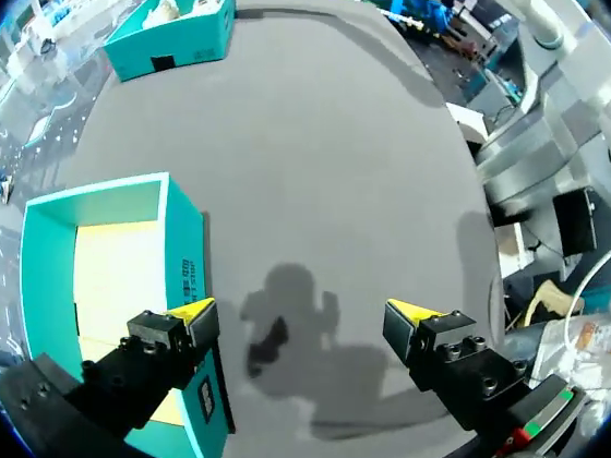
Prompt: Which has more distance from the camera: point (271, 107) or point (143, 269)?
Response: point (271, 107)

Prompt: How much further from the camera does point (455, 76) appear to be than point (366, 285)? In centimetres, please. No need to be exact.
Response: 139

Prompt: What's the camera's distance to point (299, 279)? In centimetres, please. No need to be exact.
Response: 33

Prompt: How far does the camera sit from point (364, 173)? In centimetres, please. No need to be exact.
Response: 39

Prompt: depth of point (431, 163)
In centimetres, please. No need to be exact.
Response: 43

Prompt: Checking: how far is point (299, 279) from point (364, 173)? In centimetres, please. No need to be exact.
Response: 22

